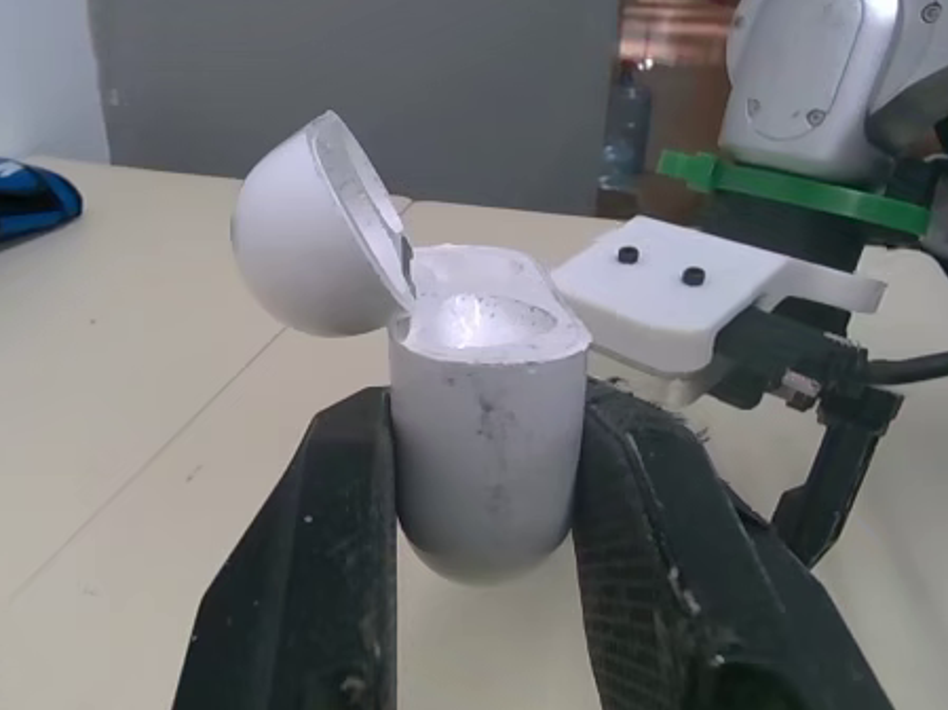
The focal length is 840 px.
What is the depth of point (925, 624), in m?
0.28
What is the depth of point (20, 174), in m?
0.64
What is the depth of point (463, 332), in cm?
8.2
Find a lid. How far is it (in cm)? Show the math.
Pixel: (317, 231)
Edge pixels: (268, 155), (372, 327)
Span in the image = √((372 − 268)² + (327 − 155)²) = 201 px
True span ≈ 2.1 cm
Depth = focal length × true span ÷ span in the image = 840 × 2.1 ÷ 201 = 8.8 cm
